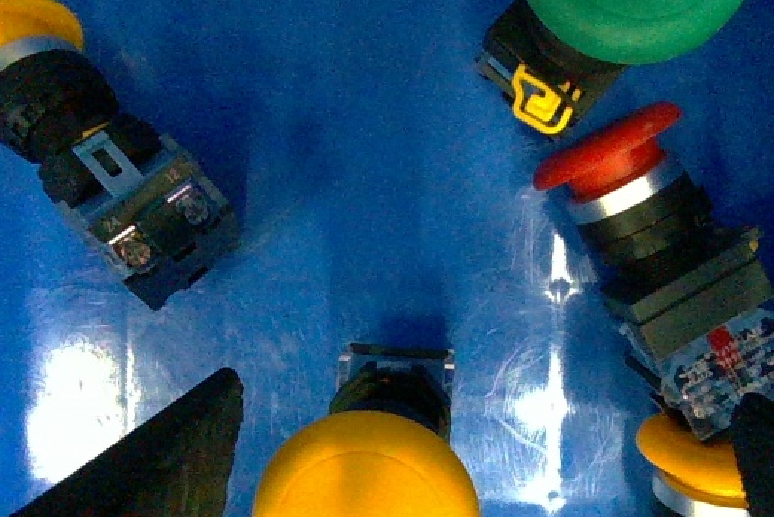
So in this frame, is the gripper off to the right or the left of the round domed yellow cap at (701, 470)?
left
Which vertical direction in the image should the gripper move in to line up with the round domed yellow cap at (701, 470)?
down
